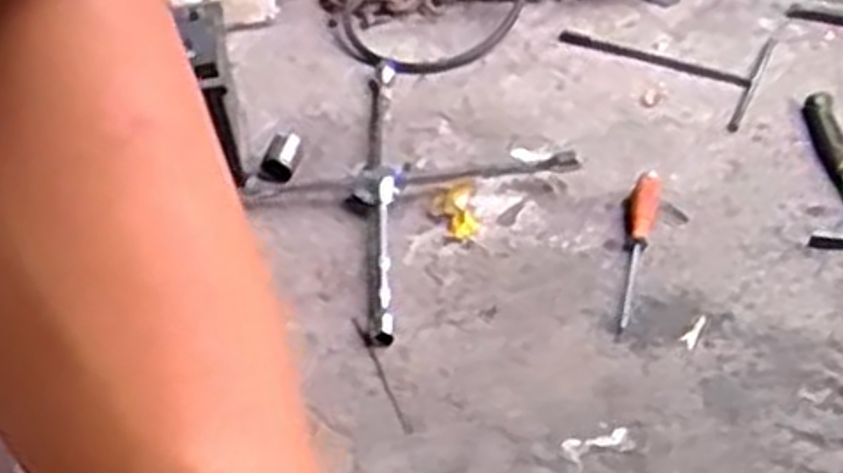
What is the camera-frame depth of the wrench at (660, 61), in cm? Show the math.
Edges: (561, 31), (740, 126)
Physical size across the view: about 30.2 cm
Size in pixels = sqrt((740 - 561)^2 + (126 - 31)^2) = 203 px
Focal length: about 1220 px
Distance = focal length * physical size / size in pixels = 1220 * 30.2 / 203 = 181.5 cm
